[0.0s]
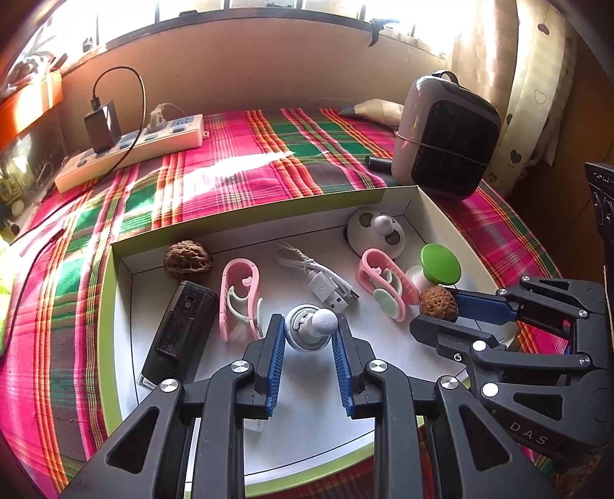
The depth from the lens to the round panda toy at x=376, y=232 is 162 mm.
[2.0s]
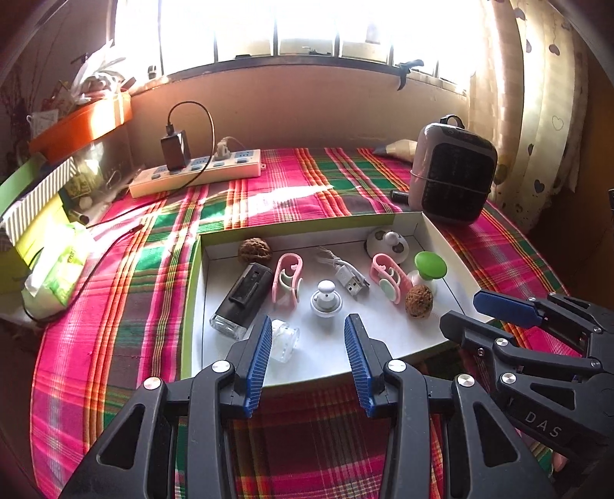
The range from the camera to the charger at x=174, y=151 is 329 mm.
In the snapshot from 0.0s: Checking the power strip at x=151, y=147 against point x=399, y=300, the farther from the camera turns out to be the power strip at x=151, y=147.
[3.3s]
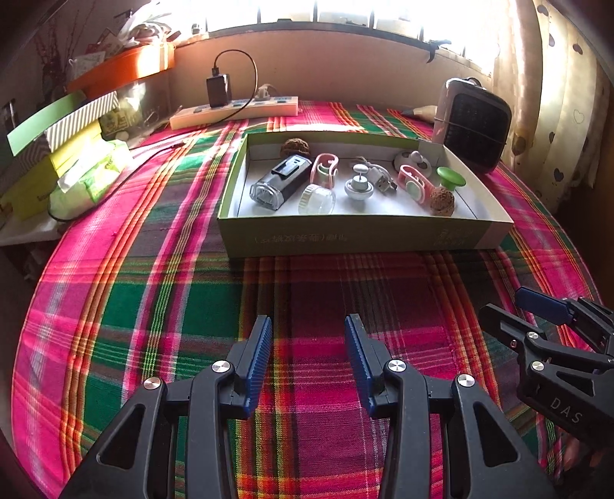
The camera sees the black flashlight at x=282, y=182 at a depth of 184 mm.
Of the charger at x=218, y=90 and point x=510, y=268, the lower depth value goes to point x=510, y=268.
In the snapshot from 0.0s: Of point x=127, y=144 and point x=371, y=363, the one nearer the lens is point x=371, y=363.
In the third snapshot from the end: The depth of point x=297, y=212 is 158 mm.
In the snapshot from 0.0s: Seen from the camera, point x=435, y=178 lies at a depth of 212 mm.
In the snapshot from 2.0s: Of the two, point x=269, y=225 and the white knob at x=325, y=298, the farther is point x=269, y=225.
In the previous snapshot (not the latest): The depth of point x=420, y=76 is 416 mm.
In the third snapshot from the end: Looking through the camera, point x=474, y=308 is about 121 mm away.
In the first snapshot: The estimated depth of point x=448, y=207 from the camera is 235 mm.
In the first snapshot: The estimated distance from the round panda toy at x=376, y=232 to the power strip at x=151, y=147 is 287 mm.
